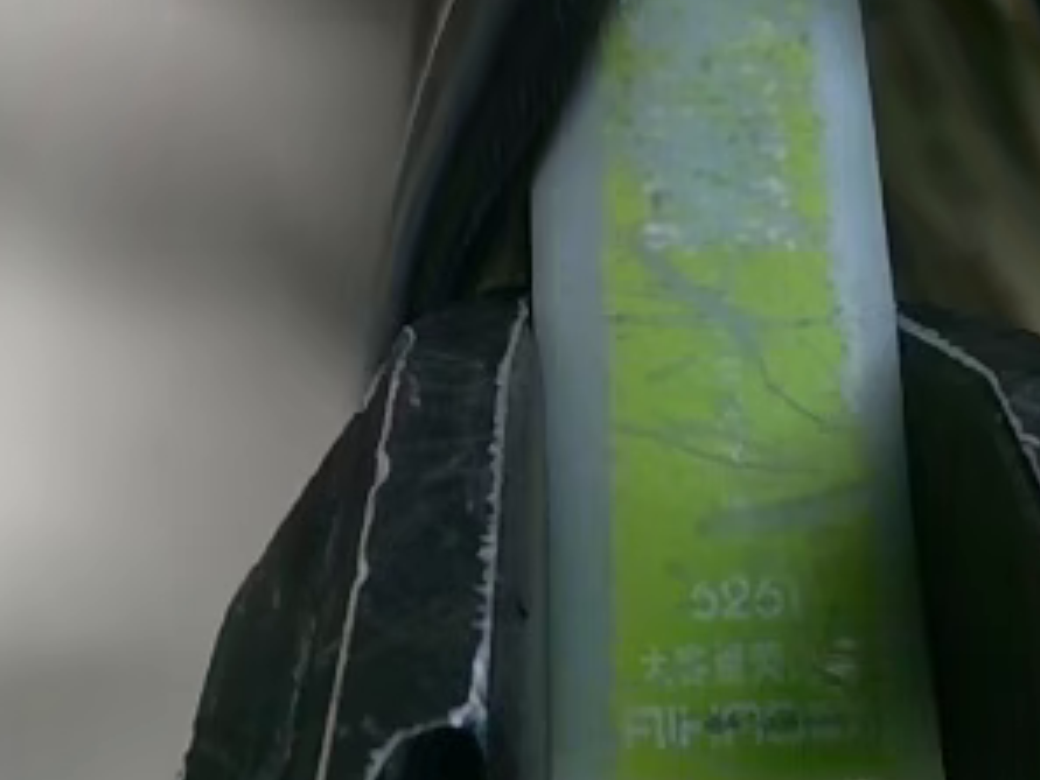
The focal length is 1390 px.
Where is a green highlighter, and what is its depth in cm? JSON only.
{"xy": [744, 729], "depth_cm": 8.5}
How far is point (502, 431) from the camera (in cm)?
7.8
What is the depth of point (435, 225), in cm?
9.9
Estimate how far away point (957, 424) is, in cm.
8.3
